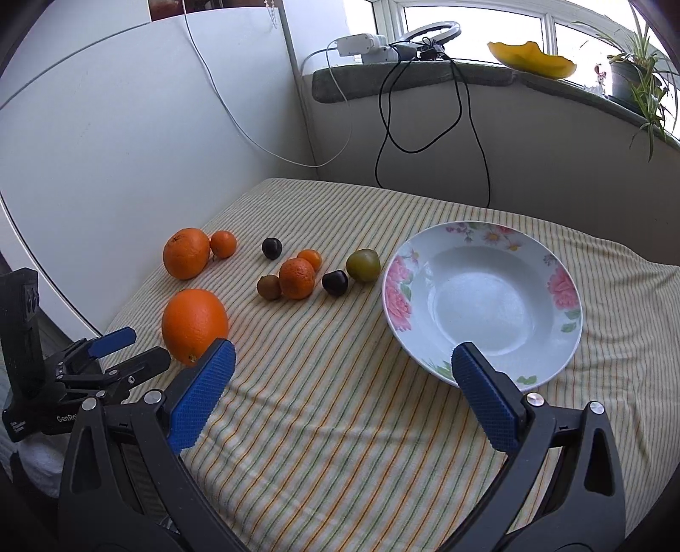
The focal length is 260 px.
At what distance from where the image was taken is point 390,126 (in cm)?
46.2

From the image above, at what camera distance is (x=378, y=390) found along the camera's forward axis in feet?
0.56

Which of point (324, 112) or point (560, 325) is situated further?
point (324, 112)

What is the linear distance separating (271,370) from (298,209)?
0.25 m

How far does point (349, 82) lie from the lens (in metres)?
0.44

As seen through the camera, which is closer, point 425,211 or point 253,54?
point 425,211

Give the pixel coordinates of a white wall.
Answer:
[128,128]

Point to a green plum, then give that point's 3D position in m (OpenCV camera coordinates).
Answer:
[362, 264], at (0.019, -0.003, 0.239)

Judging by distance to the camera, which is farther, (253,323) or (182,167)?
(182,167)

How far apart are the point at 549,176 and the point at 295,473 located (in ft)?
1.88

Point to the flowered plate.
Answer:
(561,289)

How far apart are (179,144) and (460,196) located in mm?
541

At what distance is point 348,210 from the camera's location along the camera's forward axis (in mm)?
350

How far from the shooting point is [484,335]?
18.4 centimetres

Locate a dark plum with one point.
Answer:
(335, 283)

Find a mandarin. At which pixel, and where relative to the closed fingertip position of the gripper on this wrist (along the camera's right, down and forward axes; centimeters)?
(298,277), offset (-4.1, -2.8, 10.7)

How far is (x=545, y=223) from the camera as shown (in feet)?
0.87

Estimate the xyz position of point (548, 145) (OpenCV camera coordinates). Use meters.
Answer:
(0.372, -0.223, 0.320)

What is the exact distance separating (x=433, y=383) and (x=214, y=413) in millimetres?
173

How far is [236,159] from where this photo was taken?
0.44 metres

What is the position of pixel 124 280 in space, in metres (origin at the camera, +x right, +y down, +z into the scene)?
(-0.338, 0.019, 0.303)

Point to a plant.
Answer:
(633,72)

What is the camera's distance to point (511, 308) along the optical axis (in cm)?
19.3
